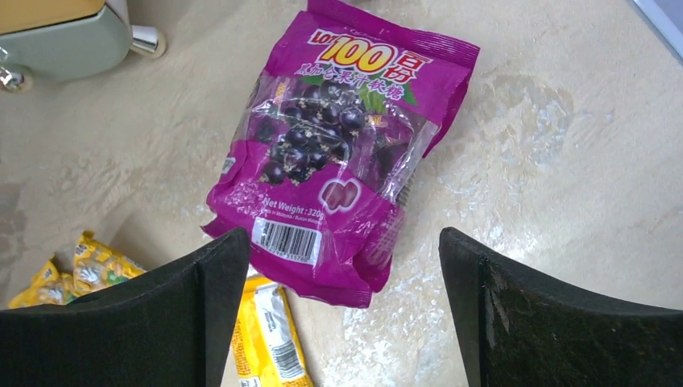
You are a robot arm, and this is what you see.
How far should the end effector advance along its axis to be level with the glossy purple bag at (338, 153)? 7.1 cm.
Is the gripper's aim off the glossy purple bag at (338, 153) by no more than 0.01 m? No.
